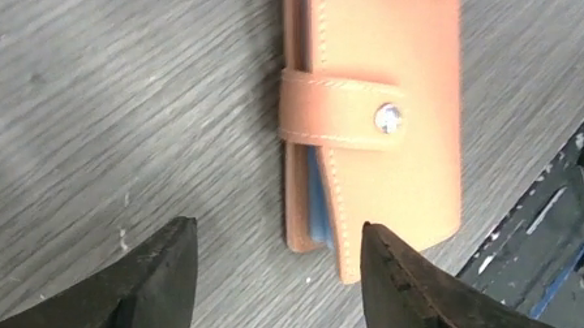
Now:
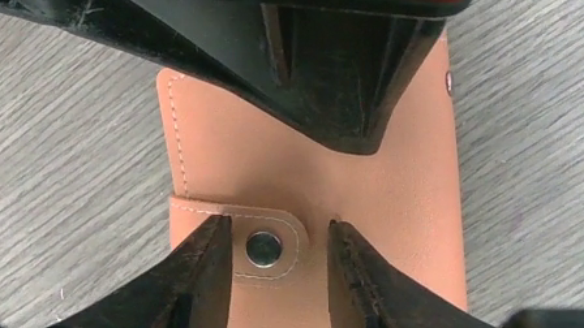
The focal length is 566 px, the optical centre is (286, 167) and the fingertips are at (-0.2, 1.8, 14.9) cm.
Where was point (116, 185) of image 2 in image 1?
[195, 69]
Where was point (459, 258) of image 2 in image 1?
[458, 127]
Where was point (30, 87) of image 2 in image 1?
out of view
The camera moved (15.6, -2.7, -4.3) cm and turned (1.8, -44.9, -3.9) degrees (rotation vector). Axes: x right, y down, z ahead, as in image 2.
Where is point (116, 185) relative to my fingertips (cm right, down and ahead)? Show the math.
Match in image 1: (195, 69)
Lens distortion: small
Without the rotation = (195, 69) rotated by (-1.8, 44.9, 3.9) degrees = (701, 80)
Parallax in x = 701 - 116 = 585 px
Pixels from centre = 701 - 286 = 415 px
Depth = (focal length × move right - pixels from centre × move ahead) / parallax = (566 × 15.6 - 415 × (-4.3)) / 585 = (8829.6 - (-1784.5)) / 585 = 10614.1 / 585 = 18.1 cm
Right of the camera = (x - centre x) × depth / focal length = (116 - 286) × 18.1 / 566 = -5.4 cm
Down from the camera = (y - centre y) × depth / focal length = (185 - 167) × 18.1 / 566 = 0.6 cm
Offset = (right, down, depth) - fingertips = (-5.4, 0.6, 18.1) - (-0.2, 1.8, 14.9) = (-5.2, -1.2, 3.2) cm
Is that point where the fingertips would close? no
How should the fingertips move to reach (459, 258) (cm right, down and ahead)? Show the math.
Match in image 1: (458, 127)
Lens distortion: small
Without the rotation = (458, 127) rotated by (-1.8, 44.9, 3.9) degrees = (1345, 165)
Parallax in x = 1345 - 459 = 886 px
Pixels from centre = 1345 - 286 = 1059 px
Depth = (focal length × move right - pixels from centre × move ahead) / parallax = (566 × 15.6 - 1059 × (-4.3)) / 886 = (8829.6 - (-4553.7)) / 886 = 13383.3 / 886 = 15.1 cm
Right of the camera = (x - centre x) × depth / focal length = (459 - 286) × 15.1 / 566 = 4.6 cm
Down from the camera = (y - centre y) × depth / focal length = (258 - 167) × 15.1 / 566 = 2.4 cm
Offset = (right, down, depth) - fingertips = (4.6, 2.4, 15.1) - (-0.2, 1.8, 14.9) = (4.8, 0.6, 0.2) cm
Is that point where the fingertips would close? maybe
